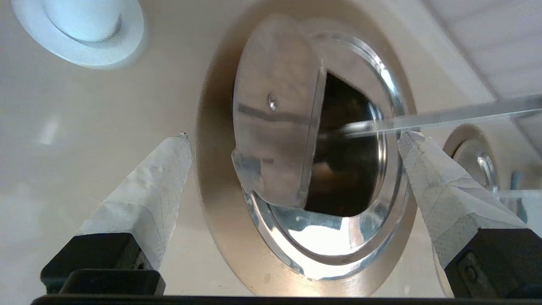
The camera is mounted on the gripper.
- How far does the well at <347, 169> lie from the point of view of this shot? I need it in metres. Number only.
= 0.290
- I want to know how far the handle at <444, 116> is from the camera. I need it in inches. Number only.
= 11.0
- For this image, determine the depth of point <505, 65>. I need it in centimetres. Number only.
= 42.0
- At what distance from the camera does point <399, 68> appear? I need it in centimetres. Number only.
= 34.8
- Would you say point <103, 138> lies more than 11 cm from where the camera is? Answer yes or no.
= Yes
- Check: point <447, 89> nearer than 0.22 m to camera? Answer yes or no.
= No
